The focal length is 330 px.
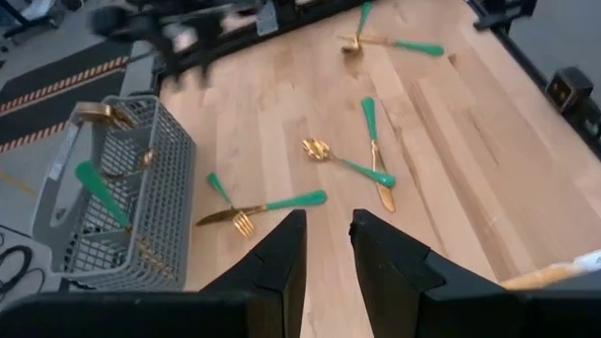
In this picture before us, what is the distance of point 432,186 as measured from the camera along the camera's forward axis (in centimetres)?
47.7

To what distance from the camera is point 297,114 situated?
631 millimetres

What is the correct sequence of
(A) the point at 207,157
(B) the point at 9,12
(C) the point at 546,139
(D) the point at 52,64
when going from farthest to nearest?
(B) the point at 9,12 > (D) the point at 52,64 > (A) the point at 207,157 > (C) the point at 546,139

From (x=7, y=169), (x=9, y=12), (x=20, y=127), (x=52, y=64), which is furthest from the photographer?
(x=9, y=12)

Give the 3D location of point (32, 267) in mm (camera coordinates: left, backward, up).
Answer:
(1443, -1739, -533)

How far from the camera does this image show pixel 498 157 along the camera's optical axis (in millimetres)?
471

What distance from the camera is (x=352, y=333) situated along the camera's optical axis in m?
0.404

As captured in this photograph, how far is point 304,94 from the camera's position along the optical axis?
25.77 inches

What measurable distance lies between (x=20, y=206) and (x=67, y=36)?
2081 mm

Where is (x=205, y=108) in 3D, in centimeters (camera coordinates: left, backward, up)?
(21.0, -72.2, 13.3)

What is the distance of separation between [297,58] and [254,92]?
0.401ft

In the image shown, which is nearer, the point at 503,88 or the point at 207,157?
the point at 503,88

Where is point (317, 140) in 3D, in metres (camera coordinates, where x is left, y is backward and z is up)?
(-0.030, -0.580, 0.051)

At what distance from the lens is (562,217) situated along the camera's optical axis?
1.331 ft

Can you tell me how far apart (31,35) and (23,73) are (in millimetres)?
749

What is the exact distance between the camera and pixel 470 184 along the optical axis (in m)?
0.462

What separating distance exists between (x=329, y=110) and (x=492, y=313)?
0.586 meters

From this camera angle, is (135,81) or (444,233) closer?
(444,233)

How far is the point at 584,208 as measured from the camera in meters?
0.404

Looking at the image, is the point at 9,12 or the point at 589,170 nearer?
the point at 589,170

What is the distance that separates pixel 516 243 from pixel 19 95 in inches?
150.59

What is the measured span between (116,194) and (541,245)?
58.3 cm

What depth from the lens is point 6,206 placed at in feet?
6.934
